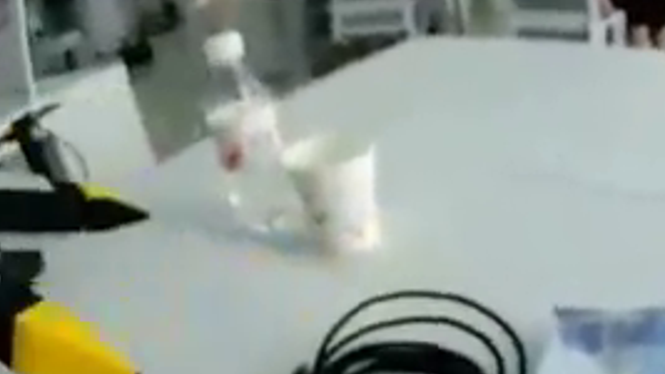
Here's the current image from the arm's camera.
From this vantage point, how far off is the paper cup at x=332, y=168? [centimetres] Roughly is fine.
Around 37 cm.
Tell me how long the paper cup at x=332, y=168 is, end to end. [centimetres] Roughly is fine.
Around 10 cm.
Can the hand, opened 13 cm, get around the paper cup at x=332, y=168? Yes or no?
Yes.
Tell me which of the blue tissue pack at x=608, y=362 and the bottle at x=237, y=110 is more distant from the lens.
The bottle.
